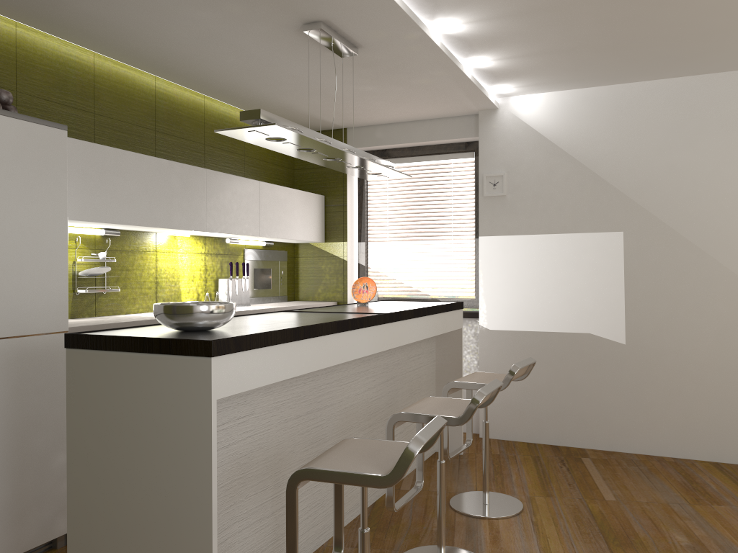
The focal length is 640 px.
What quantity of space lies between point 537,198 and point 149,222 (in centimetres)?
290

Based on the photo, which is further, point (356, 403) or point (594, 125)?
point (594, 125)

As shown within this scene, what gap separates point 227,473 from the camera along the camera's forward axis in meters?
2.47

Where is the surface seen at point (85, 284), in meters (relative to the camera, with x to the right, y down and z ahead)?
(-1.70, 0.05, 3.83)

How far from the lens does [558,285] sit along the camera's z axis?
4959 millimetres

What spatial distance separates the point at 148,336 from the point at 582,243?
3.60 m

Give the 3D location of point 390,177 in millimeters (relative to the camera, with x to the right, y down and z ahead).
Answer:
(146, -660, 4259)

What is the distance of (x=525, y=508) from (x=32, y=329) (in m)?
2.77

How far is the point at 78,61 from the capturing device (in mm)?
3787

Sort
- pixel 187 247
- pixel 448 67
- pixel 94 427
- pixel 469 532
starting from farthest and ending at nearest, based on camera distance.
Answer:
pixel 187 247, pixel 448 67, pixel 469 532, pixel 94 427

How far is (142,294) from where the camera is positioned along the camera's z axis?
426 cm

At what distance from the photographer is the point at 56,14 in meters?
3.24

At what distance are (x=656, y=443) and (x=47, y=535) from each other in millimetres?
3992

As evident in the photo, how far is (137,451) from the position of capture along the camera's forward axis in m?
2.19

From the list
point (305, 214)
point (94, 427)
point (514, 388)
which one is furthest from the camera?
point (305, 214)

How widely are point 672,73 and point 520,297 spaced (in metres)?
1.94

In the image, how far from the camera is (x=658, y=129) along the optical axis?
4.66 meters

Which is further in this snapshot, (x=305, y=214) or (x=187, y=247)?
(x=305, y=214)

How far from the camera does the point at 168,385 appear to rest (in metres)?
2.13

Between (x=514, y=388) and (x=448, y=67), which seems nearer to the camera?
(x=448, y=67)

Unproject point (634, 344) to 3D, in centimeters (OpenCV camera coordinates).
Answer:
(197, 50, 474)

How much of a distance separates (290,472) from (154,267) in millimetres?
2071

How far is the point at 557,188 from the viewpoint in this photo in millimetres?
4955
